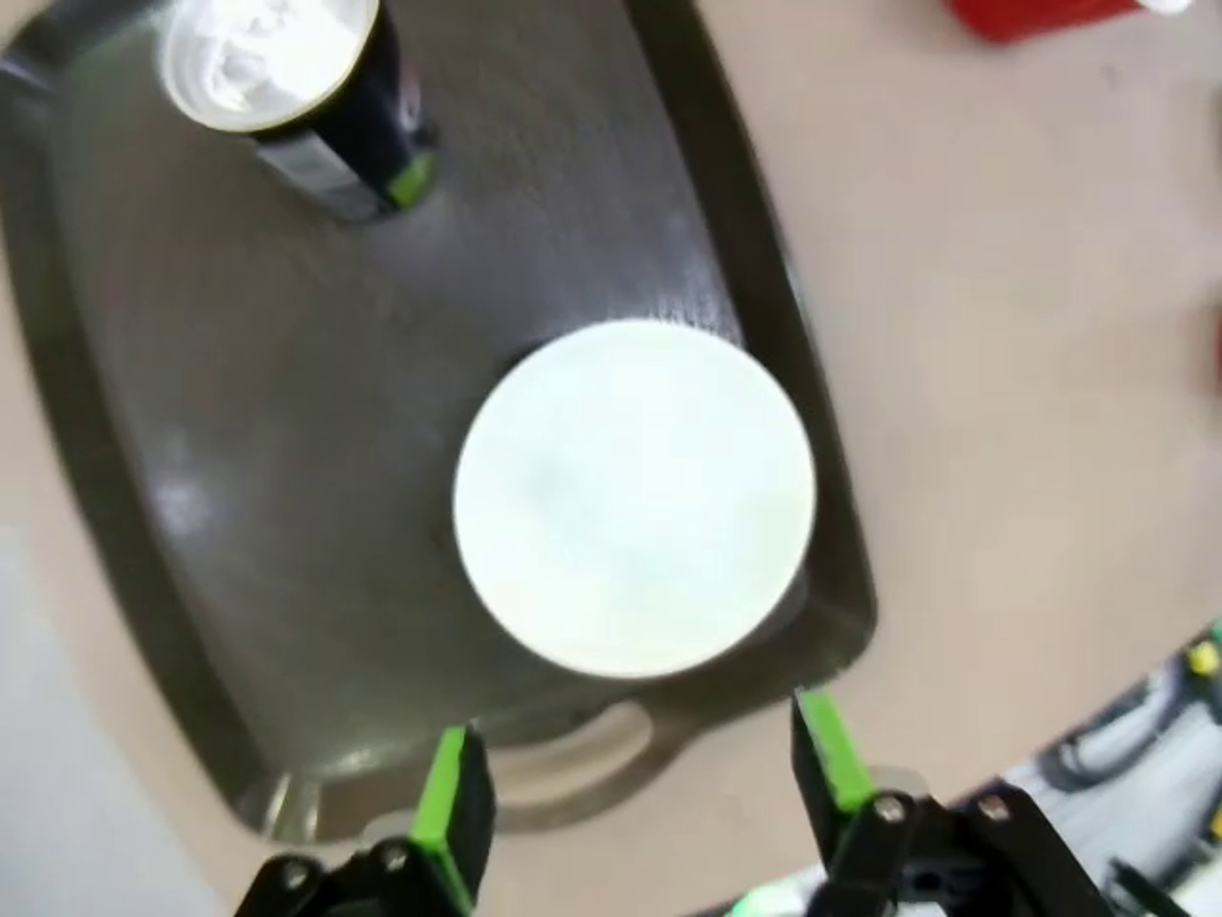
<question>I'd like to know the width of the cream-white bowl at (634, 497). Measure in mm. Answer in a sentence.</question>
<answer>Side to side, the width of the cream-white bowl at (634, 497) is about 113 millimetres.</answer>
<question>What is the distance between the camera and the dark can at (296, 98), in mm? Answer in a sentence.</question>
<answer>In camera coordinates, the dark can at (296, 98) has a depth of 118 millimetres.</answer>
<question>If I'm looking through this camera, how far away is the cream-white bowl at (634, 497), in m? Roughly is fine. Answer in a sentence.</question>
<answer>Along the camera's viewing axis, the cream-white bowl at (634, 497) is 0.21 metres out.</answer>
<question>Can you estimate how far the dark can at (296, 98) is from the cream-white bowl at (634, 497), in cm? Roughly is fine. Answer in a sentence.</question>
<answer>A string stretched from the cream-white bowl at (634, 497) to the dark can at (296, 98) would measure 14 centimetres.</answer>
